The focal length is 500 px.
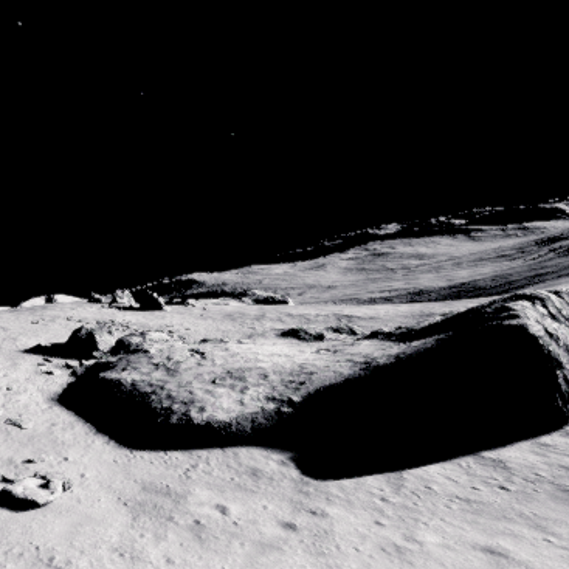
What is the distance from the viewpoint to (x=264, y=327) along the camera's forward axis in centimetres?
4972

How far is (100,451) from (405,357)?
506 inches

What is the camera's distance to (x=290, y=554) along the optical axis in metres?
10.0

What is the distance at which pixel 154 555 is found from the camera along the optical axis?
9.77 metres

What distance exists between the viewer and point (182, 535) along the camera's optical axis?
35.2 ft

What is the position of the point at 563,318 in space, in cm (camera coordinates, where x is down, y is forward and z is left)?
(165, 2451, -1306)

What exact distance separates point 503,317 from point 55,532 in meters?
18.8

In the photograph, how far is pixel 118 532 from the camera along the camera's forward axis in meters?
10.6

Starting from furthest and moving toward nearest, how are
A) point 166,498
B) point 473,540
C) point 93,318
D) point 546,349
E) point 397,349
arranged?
point 93,318
point 397,349
point 546,349
point 166,498
point 473,540

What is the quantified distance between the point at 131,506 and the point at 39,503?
216 cm

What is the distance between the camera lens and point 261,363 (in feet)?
79.1

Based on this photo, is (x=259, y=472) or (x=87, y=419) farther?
(x=87, y=419)

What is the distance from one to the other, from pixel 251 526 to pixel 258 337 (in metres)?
26.9

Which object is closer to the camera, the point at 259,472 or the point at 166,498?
the point at 166,498

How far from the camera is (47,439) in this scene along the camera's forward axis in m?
16.4

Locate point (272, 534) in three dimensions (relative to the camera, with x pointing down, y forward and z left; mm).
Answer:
(5486, 10942, 319)

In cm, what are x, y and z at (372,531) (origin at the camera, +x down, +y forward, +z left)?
(550, 1128, -191)

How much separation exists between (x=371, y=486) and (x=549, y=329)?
12.2 metres

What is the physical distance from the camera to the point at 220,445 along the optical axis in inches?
692

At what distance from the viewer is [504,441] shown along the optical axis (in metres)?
19.1

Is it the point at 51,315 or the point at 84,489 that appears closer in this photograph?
the point at 84,489

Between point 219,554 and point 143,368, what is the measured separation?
14.5 meters

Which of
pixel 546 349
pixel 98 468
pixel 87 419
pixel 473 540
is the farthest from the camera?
pixel 546 349
